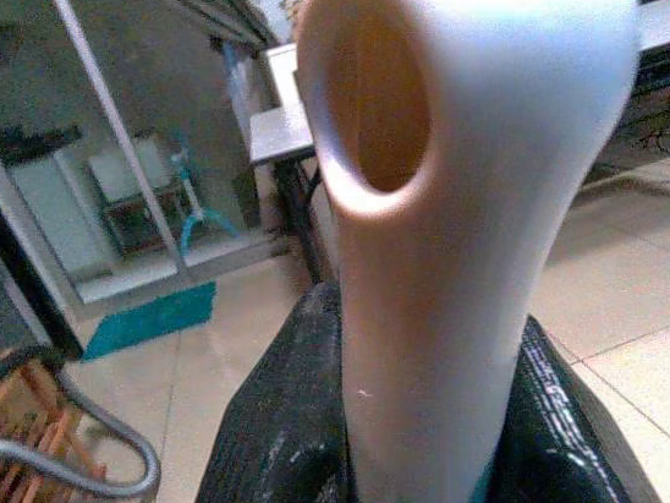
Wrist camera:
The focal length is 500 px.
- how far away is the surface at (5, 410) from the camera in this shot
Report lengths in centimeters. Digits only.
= 102.5
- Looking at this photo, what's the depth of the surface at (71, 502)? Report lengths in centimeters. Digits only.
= 90.1
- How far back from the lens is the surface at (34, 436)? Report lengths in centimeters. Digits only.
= 107.1
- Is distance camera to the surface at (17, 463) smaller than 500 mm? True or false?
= false
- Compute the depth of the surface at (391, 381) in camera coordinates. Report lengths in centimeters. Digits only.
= 5.4
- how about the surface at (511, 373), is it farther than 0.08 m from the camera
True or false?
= false
